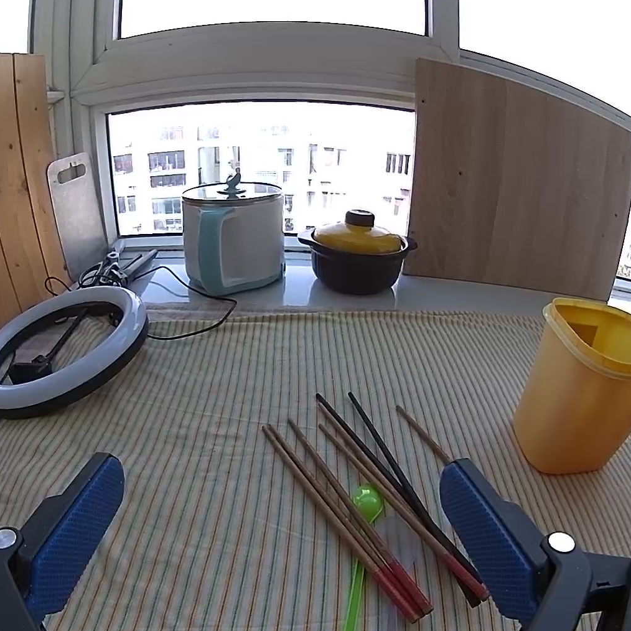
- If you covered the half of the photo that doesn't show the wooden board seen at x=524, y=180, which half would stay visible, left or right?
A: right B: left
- A
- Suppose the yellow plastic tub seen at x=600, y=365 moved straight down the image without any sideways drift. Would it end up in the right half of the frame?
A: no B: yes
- B
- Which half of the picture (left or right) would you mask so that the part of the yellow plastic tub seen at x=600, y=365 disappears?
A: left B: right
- B
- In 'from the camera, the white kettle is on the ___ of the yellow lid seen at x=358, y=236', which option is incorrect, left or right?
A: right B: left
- A
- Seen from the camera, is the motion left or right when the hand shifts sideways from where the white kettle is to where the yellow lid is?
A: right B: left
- A
